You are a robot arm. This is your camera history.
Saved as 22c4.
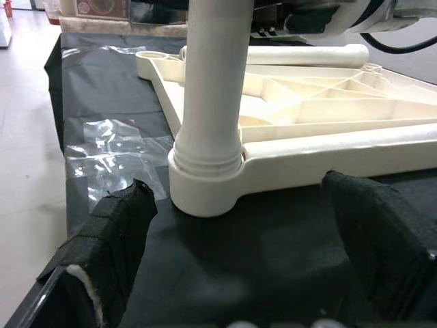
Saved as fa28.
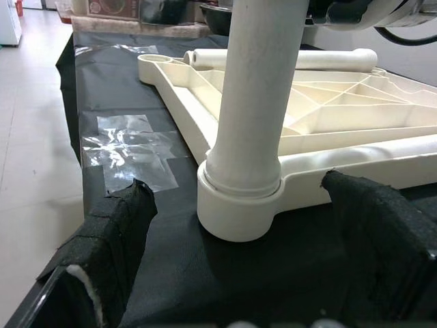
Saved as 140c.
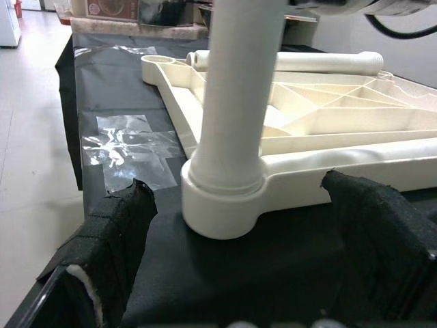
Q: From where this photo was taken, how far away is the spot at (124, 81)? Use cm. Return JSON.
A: {"answer_cm": 40.6}
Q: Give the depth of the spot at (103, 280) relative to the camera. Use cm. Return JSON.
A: {"answer_cm": 6.5}
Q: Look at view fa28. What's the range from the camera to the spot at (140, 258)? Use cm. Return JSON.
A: {"answer_cm": 8.8}
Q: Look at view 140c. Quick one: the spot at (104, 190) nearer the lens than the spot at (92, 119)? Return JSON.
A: {"answer": true}
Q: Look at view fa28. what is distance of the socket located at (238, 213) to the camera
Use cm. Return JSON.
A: {"answer_cm": 14.9}
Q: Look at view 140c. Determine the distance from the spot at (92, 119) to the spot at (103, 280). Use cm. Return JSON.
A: {"answer_cm": 26.2}
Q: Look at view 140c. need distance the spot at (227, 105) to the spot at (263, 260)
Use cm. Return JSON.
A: {"answer_cm": 9.1}
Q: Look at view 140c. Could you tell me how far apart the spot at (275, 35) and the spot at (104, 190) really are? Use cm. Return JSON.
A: {"answer_cm": 15.3}
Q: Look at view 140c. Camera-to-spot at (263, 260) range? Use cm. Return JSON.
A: {"answer_cm": 16.0}
